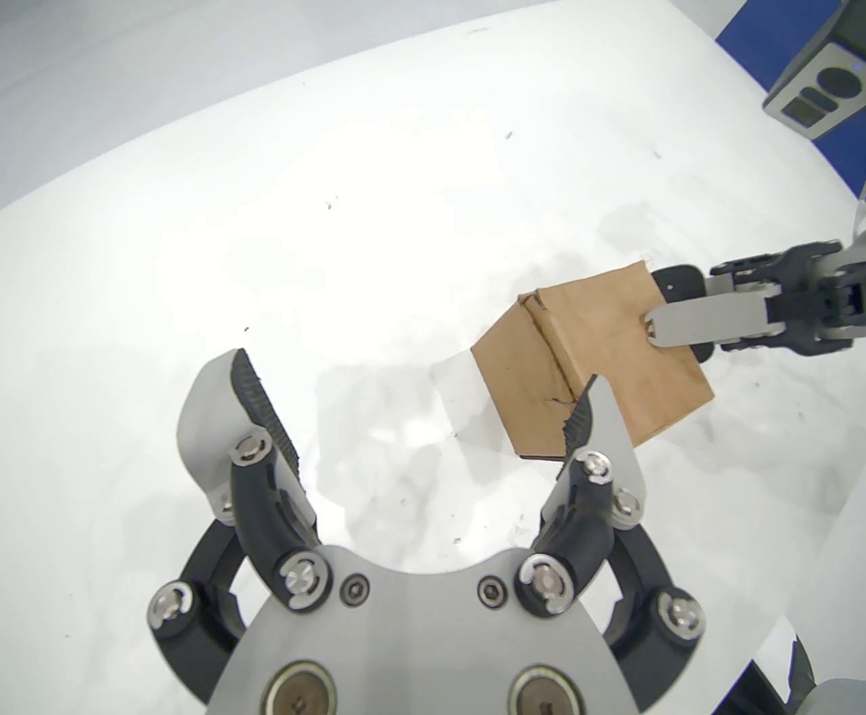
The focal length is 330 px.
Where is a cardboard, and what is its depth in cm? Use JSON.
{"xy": [536, 358], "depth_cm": 16.7}
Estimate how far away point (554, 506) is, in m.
0.082
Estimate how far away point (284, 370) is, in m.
0.205
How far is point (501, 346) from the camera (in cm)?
19.0
